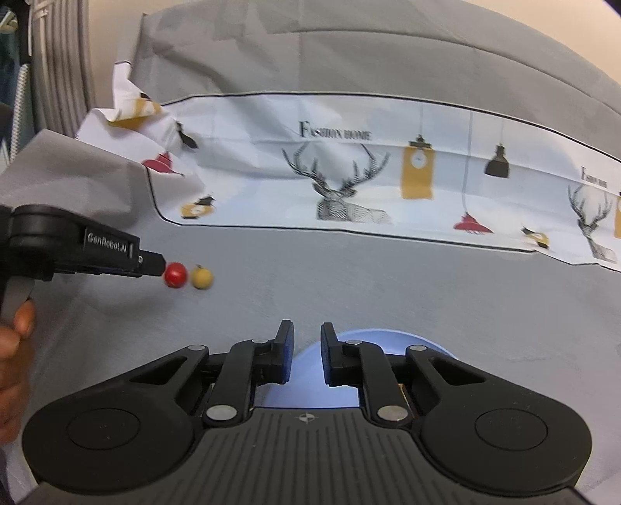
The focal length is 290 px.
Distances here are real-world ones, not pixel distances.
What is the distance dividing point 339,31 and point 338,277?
43.1cm

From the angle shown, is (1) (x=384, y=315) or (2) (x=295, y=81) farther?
(2) (x=295, y=81)

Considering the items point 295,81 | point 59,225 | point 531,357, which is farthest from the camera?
point 295,81

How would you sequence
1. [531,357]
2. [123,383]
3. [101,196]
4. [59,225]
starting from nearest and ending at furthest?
1. [123,383]
2. [59,225]
3. [531,357]
4. [101,196]

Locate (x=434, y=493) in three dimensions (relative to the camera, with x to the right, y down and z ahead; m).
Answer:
(0.021, 0.039, 0.033)

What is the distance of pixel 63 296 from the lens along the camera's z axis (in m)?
0.263

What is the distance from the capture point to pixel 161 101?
1.505 feet

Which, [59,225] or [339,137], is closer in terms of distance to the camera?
[59,225]

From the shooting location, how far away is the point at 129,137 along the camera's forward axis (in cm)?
37.7

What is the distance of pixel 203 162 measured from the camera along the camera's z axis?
51.5 cm

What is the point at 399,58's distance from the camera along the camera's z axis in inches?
15.88

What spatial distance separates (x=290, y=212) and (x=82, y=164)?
0.332 m

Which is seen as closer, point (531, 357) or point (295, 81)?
point (531, 357)

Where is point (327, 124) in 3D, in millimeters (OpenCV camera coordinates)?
(35, -239, 474)

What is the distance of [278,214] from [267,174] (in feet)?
0.340

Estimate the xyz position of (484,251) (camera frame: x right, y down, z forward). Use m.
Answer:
(0.283, -0.013, 0.403)

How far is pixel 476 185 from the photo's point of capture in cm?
48.5

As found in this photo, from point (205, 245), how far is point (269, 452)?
15.51 inches

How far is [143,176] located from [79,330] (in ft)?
0.757

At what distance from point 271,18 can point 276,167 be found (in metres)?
0.302

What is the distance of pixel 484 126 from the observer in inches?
16.79

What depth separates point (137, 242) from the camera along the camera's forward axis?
0.545ft

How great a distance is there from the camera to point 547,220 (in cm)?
46.4
